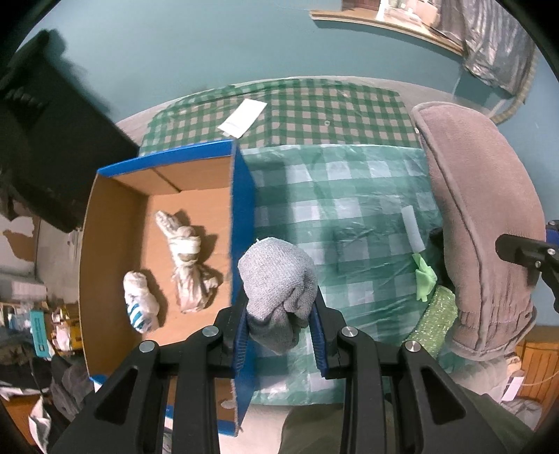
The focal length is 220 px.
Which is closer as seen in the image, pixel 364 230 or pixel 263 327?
pixel 263 327

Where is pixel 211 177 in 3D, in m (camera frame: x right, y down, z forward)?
(-0.091, -0.078, 0.273)

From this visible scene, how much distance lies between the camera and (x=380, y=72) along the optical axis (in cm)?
62.6

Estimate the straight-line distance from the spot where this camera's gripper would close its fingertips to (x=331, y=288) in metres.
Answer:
0.158

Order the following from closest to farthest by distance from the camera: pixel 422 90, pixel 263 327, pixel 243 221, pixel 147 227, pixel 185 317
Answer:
pixel 263 327
pixel 243 221
pixel 185 317
pixel 147 227
pixel 422 90

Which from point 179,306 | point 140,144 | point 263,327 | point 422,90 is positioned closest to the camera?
point 263,327

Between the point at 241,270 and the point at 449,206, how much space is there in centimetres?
14.3

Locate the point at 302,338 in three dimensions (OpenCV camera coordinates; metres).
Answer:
(0.032, 0.135, 0.257)

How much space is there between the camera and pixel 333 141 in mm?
687

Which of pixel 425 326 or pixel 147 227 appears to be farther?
pixel 147 227

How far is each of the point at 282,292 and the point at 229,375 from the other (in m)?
0.041

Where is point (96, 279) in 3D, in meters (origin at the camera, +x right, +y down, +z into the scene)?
(-0.259, 0.064, 0.218)

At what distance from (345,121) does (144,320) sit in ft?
2.770

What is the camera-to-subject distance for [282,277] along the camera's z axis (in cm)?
9.1

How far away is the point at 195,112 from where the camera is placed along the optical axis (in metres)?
0.773

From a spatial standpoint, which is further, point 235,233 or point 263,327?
point 235,233

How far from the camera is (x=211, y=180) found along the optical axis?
28.1 centimetres

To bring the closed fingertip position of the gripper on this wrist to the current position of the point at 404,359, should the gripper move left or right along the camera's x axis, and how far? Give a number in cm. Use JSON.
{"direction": "right", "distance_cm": 4.6}

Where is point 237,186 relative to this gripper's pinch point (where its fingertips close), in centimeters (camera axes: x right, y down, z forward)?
(-4.0, -8.2, 7.1)

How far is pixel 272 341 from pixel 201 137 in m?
0.852

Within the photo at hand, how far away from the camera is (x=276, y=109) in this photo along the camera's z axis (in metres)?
0.715

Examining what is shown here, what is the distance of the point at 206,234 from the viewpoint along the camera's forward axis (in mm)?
297

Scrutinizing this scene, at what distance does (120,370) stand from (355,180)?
0.327 metres

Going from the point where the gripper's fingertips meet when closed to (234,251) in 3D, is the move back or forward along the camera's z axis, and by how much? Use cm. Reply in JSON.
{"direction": "forward", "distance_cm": 5.3}

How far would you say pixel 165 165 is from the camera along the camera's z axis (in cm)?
23.4

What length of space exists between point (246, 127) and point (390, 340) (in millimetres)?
783

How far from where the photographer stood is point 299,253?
0.345ft
